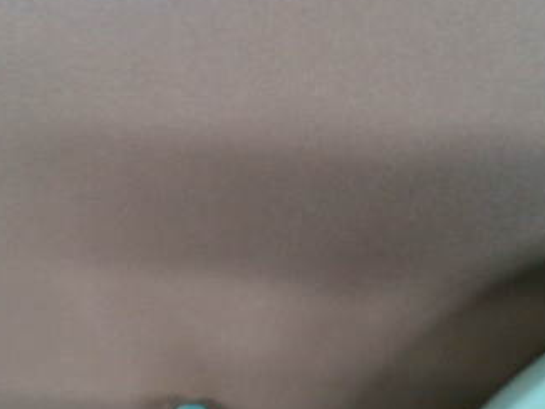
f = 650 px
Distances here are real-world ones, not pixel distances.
the spot at pixel (84, 25)–the spot at pixel (197, 396) distance:
91 mm
the spot at pixel (277, 322) depth:
155 mm
camera range to the spot at pixel (84, 25):
137 mm
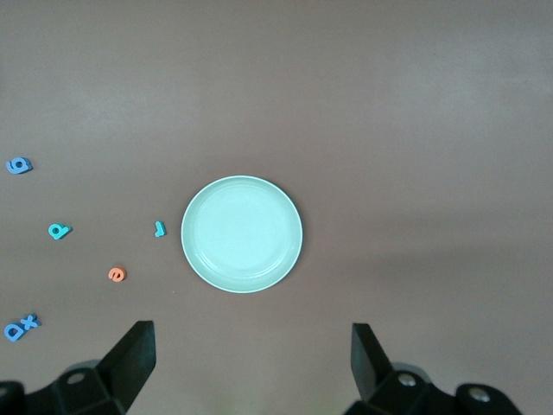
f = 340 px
the spot at pixel (522, 111)–the green plate at (243, 233) distance:
501 mm
the spot at pixel (79, 52) depth:
525 mm
camera range to the spot at pixel (522, 111):
540 mm
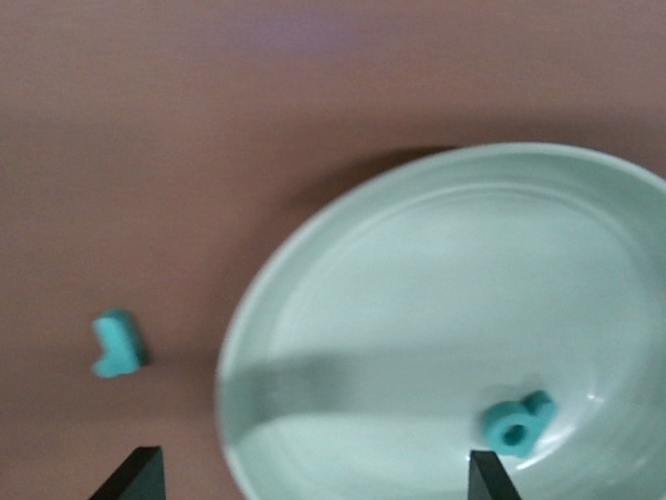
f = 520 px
the pale green plate at (365, 298)–the spot at pixel (393, 395) distance:
47 mm
the pale green plate at (365, 298) depth:
193 mm
camera range to the spot at pixel (605, 448):
218 mm
